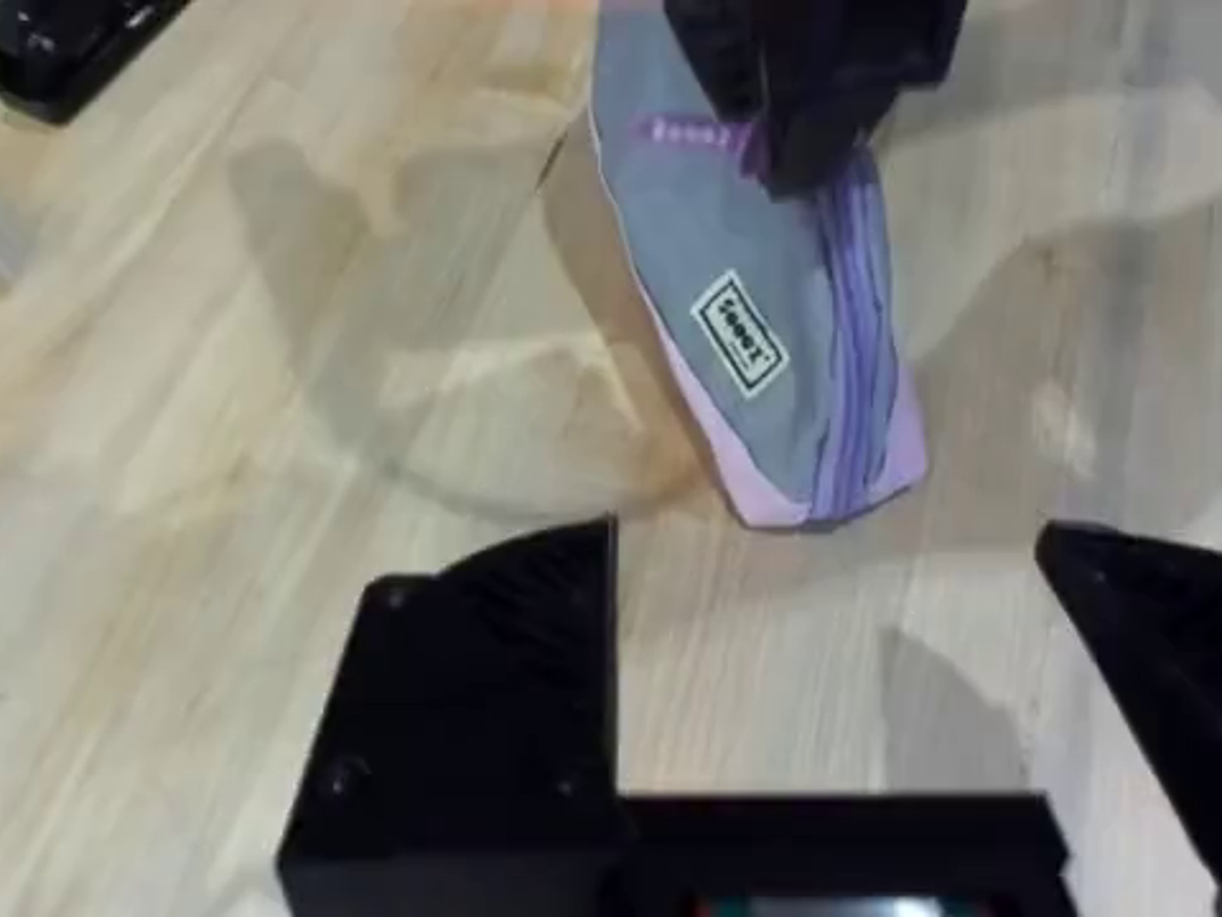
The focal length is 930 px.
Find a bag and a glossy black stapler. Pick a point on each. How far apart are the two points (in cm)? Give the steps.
Bag: at (762, 271), depth: about 28.1 cm
Glossy black stapler: at (59, 42), depth: about 37.9 cm
Difference across the image: about 29.6 cm
Depth difference = 37.9 - 28.1 = 9.8 cm
Straight-line distance = sqrt(difference across the image^2 + depth difference^2) = sqrt(29.6^2 + 9.8^2) = 31.2 cm
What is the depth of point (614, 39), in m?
0.32
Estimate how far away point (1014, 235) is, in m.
0.39
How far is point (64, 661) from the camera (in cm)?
29.8
